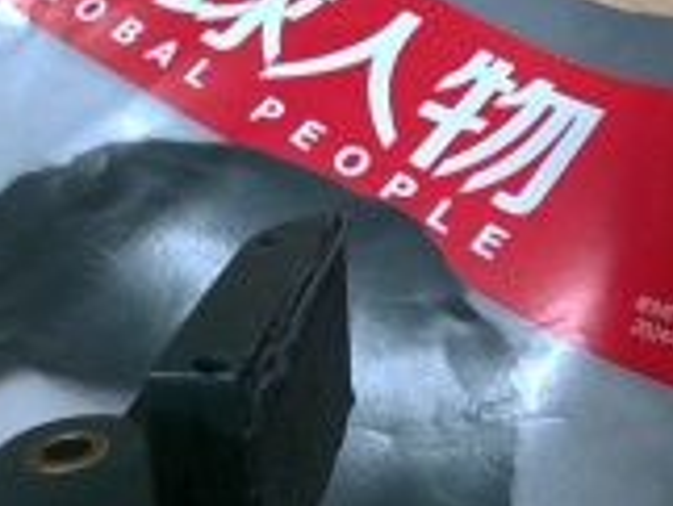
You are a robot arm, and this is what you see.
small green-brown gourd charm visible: no
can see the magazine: yes
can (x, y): no can in this image
